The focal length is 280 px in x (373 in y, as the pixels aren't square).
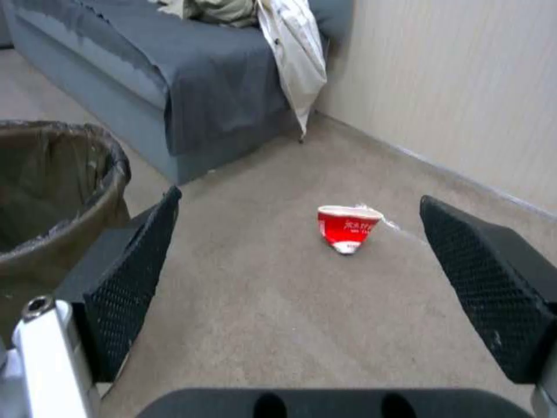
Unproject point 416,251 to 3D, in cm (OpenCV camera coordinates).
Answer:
(36.2, 7.7, 75.2)

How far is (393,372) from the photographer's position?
20.13 inches

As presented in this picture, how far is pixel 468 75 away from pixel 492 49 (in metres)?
0.08

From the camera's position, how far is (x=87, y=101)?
1061mm

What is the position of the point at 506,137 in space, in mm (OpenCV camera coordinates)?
(759, -189, 942)

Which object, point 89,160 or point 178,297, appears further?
point 178,297

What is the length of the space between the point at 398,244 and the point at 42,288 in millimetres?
736

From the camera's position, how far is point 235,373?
481 millimetres

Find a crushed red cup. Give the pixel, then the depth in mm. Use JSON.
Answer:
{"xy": [347, 226], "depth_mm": 708}

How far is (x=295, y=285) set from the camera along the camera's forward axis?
2.058 feet

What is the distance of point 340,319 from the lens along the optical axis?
0.58 metres

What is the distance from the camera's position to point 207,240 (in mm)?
694

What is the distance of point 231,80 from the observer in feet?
2.52

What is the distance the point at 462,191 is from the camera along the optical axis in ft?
3.27

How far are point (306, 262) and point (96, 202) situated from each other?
0.46 meters

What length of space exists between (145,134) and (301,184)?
0.49m

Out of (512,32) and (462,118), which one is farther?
(462,118)

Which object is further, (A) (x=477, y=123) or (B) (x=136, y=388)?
(A) (x=477, y=123)
